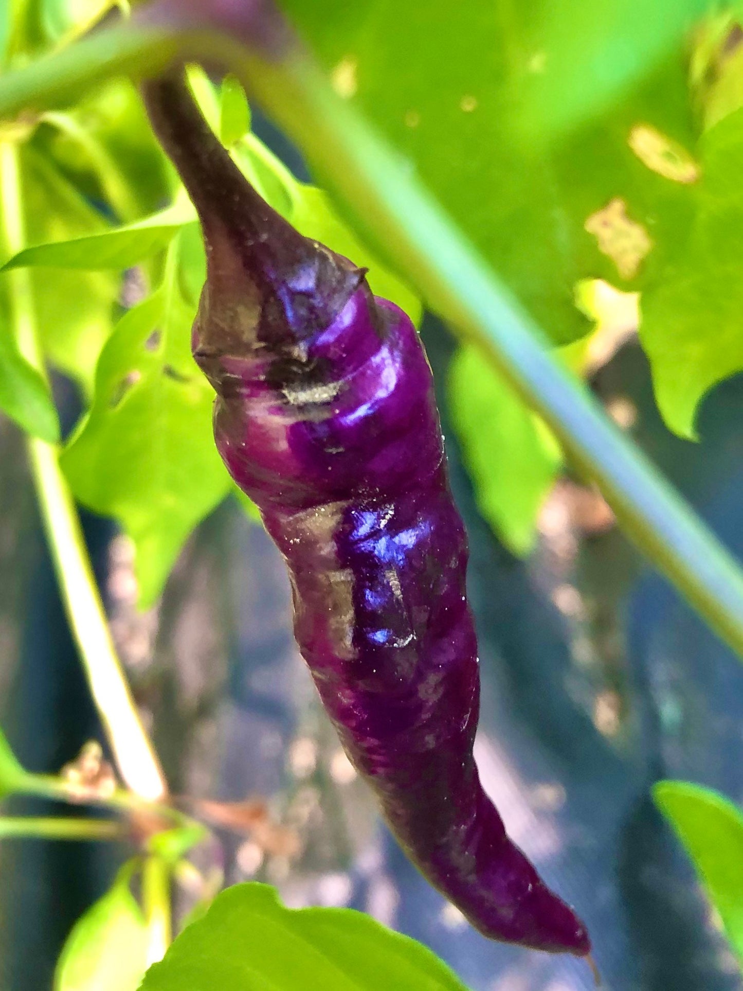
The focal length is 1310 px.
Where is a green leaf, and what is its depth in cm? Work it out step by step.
Location: (150, 436)
Edge pixels: (148, 605), (175, 246)
Apparent span = sqrt((175 - 148)**2 + (605 - 246)**2) = 360 px
Actual span ~ 5.0 cm
Distance from the camera = focal length * actual span / apparent span = 1310 * 5.0 / 360 = 18.2 cm
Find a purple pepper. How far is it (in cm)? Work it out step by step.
Location: (359, 523)
Edge pixels: (175, 77), (507, 939)
Apparent span = sqrt((507 - 175)**2 + (939 - 77)**2) = 924 px
Actual span ~ 9.8 cm
Distance from the camera = focal length * actual span / apparent span = 1310 * 9.8 / 924 = 13.9 cm
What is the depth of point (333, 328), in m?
0.130
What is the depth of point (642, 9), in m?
0.105
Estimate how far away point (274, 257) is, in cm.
12.8
